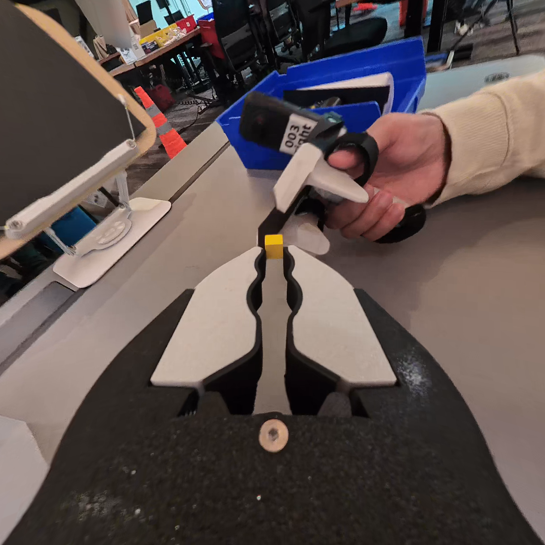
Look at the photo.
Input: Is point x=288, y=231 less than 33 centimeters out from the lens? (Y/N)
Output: Y
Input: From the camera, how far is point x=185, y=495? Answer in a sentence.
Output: Point x=185, y=495 sits about 4.3 centimeters away.
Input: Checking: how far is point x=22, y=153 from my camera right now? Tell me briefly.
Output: Close to 31.8 centimeters.
